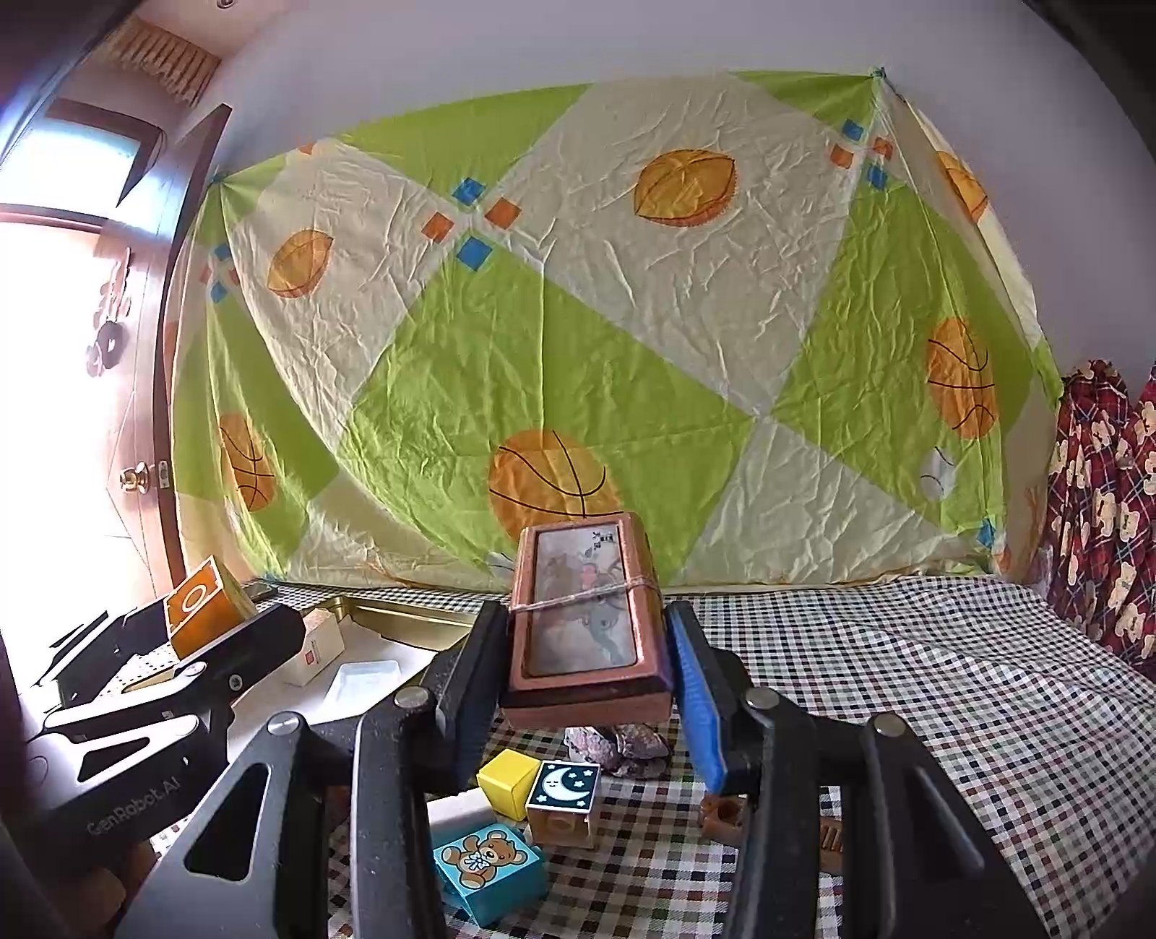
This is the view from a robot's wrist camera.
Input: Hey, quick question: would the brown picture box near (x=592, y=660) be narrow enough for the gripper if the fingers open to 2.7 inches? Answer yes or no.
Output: yes
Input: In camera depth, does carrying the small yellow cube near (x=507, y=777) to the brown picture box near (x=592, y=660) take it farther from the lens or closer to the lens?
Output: closer
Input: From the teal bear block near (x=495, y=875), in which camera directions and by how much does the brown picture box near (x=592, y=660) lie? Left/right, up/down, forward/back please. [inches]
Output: 1.5 to the right, then 4.4 up, then 1.0 back
